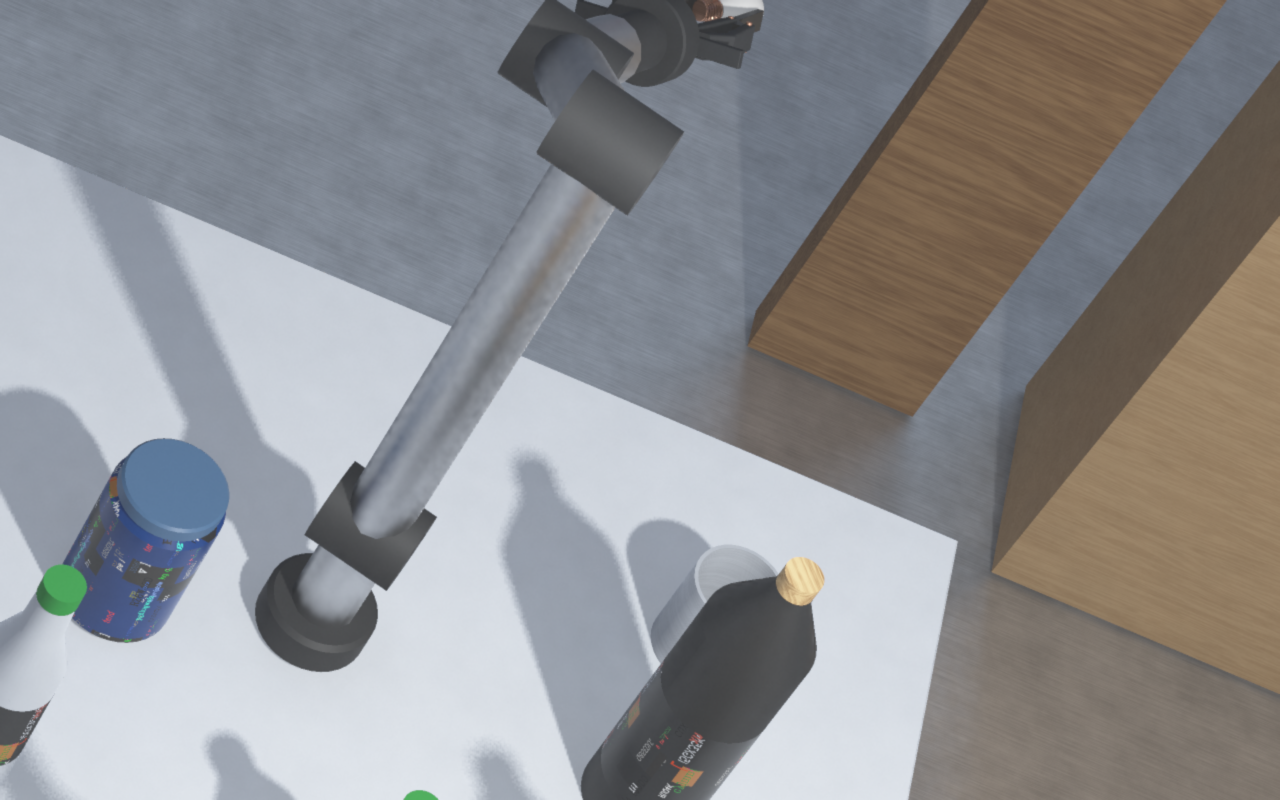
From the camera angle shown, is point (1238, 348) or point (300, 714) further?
point (1238, 348)

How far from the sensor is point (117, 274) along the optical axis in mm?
3794

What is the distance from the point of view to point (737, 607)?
11.478 feet

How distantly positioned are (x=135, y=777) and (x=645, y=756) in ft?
1.205

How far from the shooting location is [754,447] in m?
4.987

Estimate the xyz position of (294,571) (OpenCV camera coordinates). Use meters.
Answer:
(-0.253, 0.126, 3.653)

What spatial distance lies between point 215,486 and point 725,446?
0.551 m

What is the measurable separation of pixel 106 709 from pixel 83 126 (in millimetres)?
1420

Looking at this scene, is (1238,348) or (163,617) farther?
(1238,348)

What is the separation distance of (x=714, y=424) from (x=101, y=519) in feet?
5.027

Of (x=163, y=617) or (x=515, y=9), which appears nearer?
(x=163, y=617)

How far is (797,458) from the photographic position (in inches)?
196.87

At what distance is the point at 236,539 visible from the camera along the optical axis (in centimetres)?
369.4

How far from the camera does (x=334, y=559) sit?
11.740ft

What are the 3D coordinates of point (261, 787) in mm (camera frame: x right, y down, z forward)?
(-271, 278, 3576)

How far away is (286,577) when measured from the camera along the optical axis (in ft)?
11.966

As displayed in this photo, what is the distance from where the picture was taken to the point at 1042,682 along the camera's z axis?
495.7 centimetres
